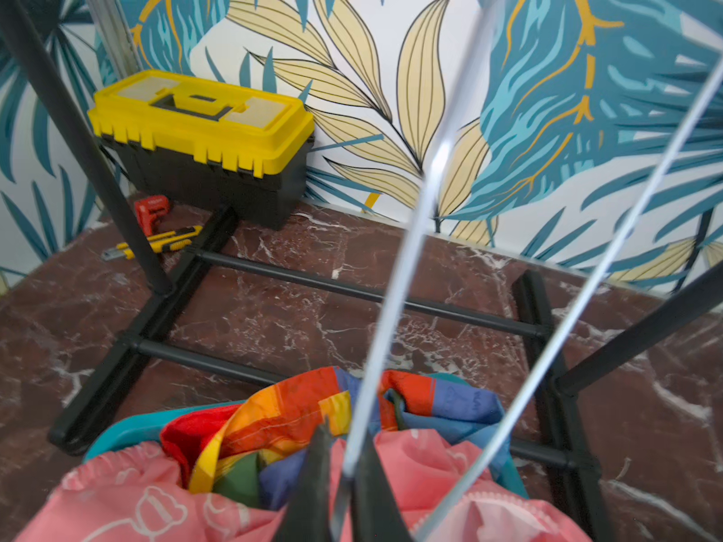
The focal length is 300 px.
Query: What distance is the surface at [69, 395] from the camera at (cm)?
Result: 35.2 cm
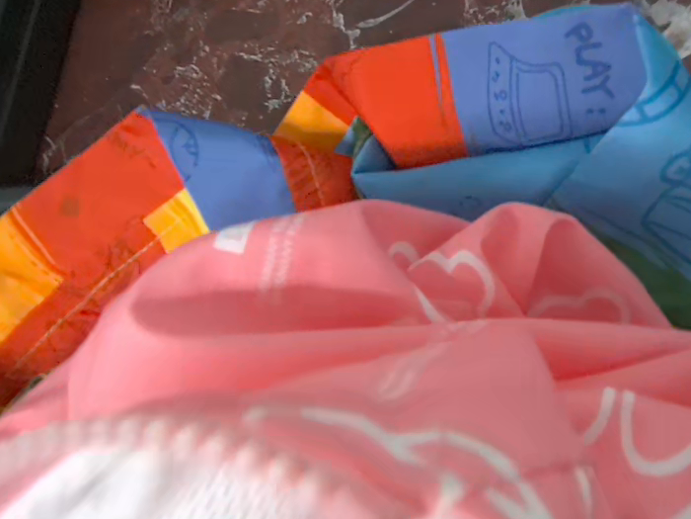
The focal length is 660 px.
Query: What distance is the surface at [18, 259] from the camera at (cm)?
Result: 23.3 cm
